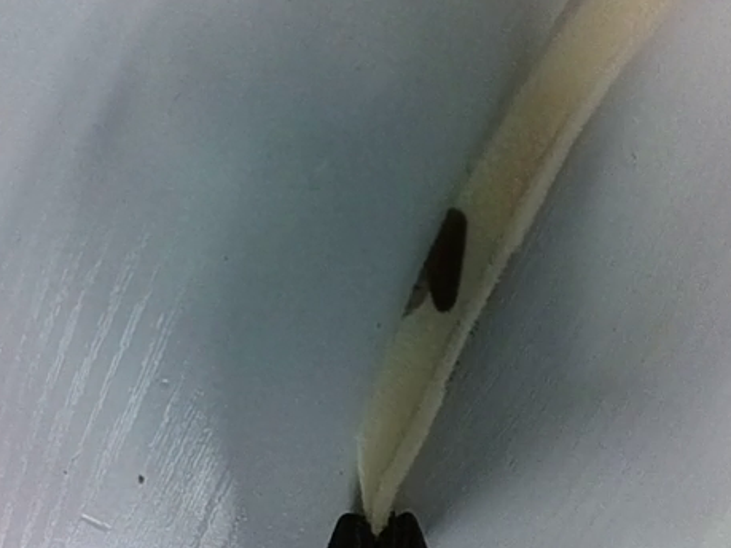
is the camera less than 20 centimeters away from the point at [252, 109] Yes.
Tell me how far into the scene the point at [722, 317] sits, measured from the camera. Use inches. The depth is 3.5 inches.
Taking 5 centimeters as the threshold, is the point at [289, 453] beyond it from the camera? Yes.
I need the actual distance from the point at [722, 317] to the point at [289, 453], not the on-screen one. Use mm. That's roughly 85 millimeters.
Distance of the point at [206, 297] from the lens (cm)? Approximately 9.0 centimeters.
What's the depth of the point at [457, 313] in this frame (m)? Maybe 0.090 meters.
